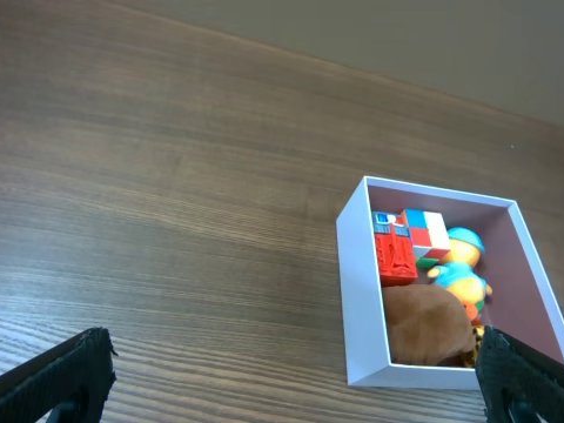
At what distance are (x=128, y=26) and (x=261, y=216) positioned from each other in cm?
38.2

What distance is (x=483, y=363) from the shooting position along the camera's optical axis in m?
0.091

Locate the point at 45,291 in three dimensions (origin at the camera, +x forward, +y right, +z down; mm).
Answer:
(355, -217, 74)

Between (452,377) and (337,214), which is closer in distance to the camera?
(452,377)

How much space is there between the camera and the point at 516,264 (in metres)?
0.409

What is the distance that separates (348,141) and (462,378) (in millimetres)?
339

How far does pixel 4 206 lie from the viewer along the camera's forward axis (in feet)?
1.284

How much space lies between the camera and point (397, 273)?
14.49 inches

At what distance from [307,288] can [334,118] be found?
11.08 inches

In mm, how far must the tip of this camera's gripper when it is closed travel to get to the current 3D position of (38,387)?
53

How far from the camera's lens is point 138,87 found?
52.2 centimetres

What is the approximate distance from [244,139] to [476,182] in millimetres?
352

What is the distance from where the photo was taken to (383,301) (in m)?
0.344

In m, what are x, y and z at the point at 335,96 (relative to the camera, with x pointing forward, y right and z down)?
(0.603, 0.086, -0.182)

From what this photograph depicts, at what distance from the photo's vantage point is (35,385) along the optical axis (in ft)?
0.230

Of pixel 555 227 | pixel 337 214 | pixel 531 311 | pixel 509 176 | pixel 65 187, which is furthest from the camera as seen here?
pixel 509 176

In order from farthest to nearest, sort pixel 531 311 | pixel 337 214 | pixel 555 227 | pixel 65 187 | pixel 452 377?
pixel 555 227 → pixel 337 214 → pixel 65 187 → pixel 531 311 → pixel 452 377

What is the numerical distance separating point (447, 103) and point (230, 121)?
39.2cm

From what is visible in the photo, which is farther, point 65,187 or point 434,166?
point 434,166

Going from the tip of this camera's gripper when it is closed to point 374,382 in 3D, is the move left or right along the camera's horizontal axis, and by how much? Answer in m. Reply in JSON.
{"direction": "right", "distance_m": 0.084}

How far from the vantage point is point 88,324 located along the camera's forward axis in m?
0.347

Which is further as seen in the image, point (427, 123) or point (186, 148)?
point (427, 123)

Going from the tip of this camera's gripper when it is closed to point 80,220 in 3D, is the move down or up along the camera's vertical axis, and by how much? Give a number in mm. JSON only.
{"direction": "up", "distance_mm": 25}

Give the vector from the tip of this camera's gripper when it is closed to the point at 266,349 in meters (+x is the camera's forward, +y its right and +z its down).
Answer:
(0.273, -0.018, 0.099)

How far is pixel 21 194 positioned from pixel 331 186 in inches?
13.73

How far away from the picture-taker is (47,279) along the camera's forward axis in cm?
36.2

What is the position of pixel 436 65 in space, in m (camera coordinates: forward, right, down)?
(0.641, 0.265, -0.250)
